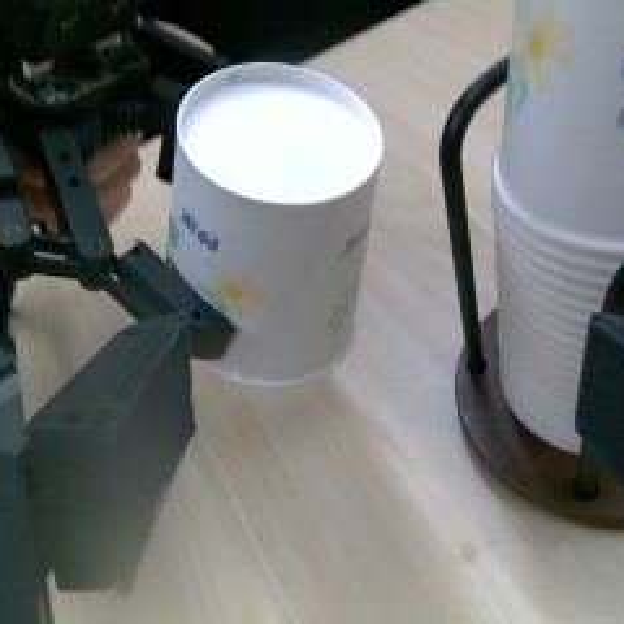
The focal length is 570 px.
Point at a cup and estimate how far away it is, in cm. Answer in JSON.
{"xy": [279, 146], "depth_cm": 14.9}
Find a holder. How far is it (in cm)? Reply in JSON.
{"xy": [562, 479], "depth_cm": 19.6}
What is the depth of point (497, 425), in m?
0.22
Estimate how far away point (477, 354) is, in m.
0.23
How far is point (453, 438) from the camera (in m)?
0.23
